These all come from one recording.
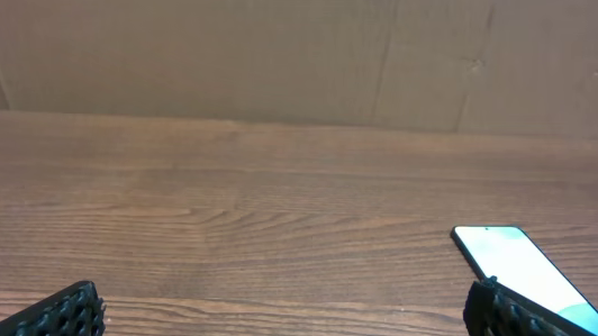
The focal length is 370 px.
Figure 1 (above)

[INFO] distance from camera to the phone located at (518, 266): 34.6cm
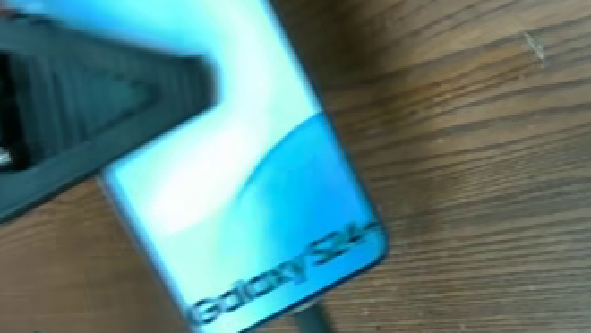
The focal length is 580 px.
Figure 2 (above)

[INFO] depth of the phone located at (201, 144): 19.9cm
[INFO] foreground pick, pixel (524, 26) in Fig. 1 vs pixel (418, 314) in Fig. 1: Pixel (418, 314) in Fig. 1
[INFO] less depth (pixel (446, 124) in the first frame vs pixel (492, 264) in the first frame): Pixel (492, 264) in the first frame
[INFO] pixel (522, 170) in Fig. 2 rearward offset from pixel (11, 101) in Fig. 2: 5.8cm
